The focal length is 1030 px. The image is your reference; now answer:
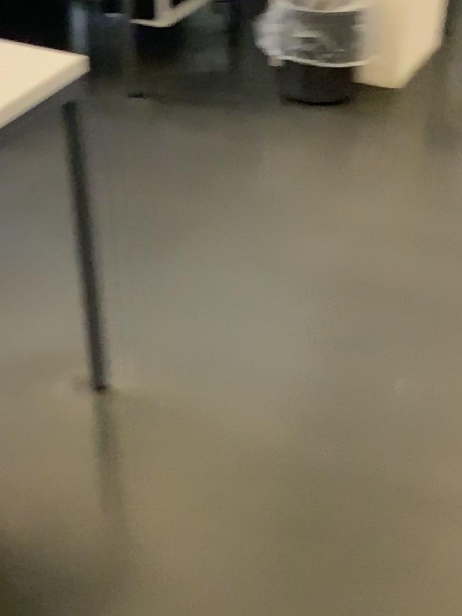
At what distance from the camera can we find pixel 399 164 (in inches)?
126

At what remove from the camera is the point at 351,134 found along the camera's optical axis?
3.36 meters

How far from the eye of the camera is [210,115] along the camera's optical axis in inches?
137

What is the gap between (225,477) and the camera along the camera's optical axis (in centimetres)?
204

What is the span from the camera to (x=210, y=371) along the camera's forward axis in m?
2.33

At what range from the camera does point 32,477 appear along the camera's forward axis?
79.9 inches

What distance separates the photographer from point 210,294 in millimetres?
2591

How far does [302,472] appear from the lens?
80.7 inches

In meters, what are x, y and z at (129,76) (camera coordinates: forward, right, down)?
(3.76, -0.36, -0.82)

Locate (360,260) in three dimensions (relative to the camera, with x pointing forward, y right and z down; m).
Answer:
(2.73, 0.34, -0.12)

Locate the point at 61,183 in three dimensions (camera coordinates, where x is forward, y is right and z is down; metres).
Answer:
(3.10, -0.50, -0.37)

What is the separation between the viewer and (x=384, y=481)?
6.66 ft
